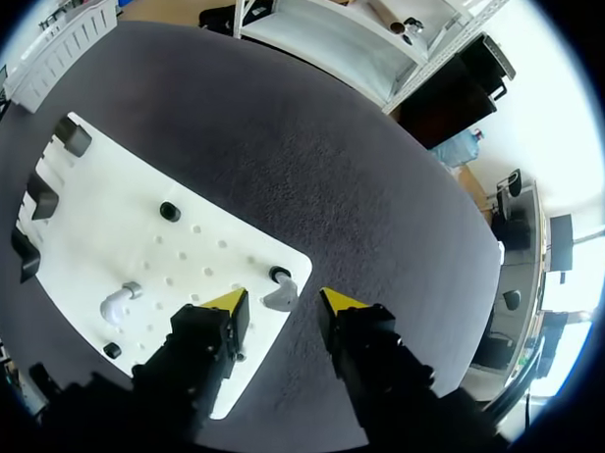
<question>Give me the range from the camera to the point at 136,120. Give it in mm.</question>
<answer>approximately 115 mm</answer>
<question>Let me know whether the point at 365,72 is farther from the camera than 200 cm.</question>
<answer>no</answer>
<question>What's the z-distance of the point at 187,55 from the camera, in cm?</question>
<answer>approximately 13.4 cm</answer>
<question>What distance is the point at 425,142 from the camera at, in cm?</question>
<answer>approximately 123.3 cm</answer>
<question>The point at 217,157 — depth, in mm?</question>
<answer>approximately 133 mm</answer>
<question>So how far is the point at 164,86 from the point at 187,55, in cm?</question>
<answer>approximately 5.2 cm</answer>
